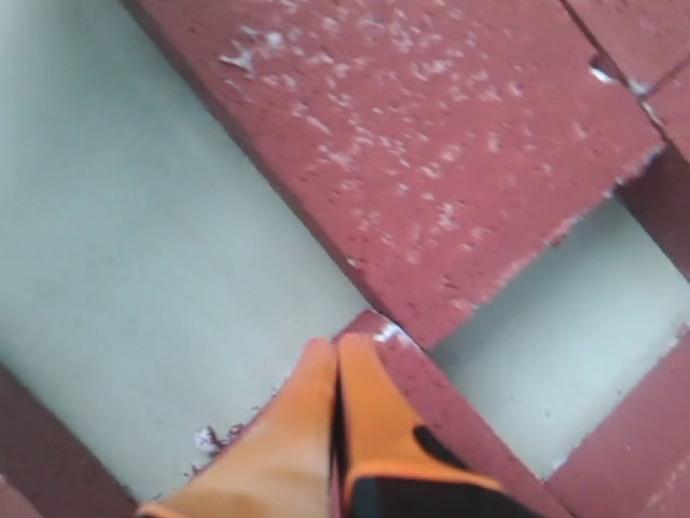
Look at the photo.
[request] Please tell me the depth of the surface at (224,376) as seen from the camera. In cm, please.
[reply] 22.0 cm
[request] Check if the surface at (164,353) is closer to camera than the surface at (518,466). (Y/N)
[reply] N
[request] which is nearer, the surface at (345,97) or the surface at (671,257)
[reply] the surface at (345,97)
